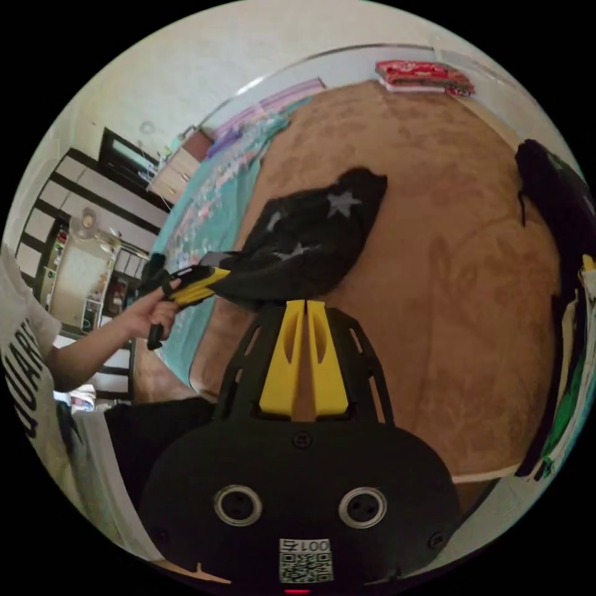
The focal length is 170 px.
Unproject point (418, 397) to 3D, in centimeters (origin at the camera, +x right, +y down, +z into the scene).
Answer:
(21.0, 16.3, 24.1)

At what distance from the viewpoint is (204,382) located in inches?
17.91

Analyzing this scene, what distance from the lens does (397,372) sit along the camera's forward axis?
0.889 ft

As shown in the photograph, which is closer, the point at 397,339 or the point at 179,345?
the point at 397,339

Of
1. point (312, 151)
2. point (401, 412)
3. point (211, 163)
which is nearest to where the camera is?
point (401, 412)

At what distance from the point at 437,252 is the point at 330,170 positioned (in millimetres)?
453

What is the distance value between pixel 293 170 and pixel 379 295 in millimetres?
621

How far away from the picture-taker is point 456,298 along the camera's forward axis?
0.250 metres

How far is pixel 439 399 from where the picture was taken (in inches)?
8.71

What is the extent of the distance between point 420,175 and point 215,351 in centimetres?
77.6

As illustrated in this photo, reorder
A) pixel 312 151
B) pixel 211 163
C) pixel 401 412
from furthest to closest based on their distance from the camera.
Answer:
pixel 211 163 > pixel 312 151 > pixel 401 412

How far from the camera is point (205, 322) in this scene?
53.0 cm

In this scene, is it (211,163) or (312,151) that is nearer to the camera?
(312,151)

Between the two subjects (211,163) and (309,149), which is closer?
(309,149)

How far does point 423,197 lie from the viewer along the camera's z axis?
0.320 metres

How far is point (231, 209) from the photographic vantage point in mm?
698

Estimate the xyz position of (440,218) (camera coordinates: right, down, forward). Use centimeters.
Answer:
(31.9, -19.5, 29.2)

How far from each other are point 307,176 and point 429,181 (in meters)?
0.417

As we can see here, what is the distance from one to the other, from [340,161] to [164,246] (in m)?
1.380

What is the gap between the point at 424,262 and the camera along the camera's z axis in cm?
29.4

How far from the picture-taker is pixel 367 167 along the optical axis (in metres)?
0.423

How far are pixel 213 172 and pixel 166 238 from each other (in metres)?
0.677

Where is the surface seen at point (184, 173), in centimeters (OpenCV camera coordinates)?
(-168.4, -189.8, 177.0)
